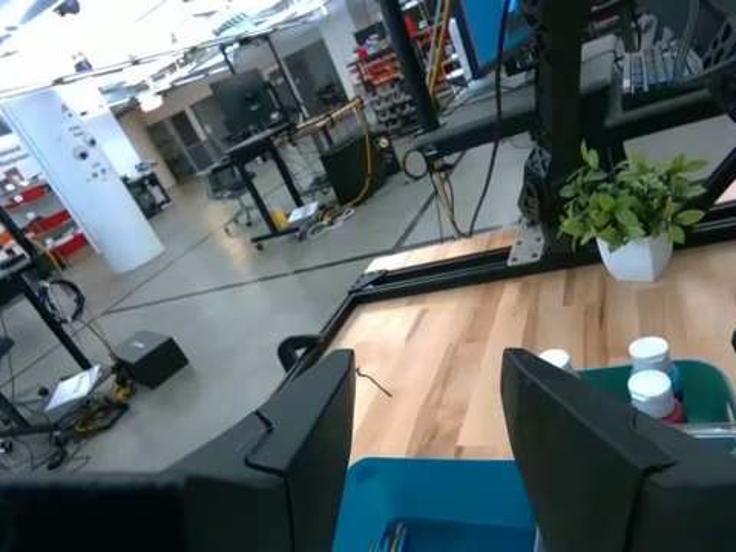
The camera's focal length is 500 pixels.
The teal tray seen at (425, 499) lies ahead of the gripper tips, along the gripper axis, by 9.5 inches.
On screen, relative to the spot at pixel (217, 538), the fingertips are higher.
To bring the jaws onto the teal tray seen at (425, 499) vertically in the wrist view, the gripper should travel 10.6 inches down.
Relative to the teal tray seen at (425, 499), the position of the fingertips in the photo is higher.
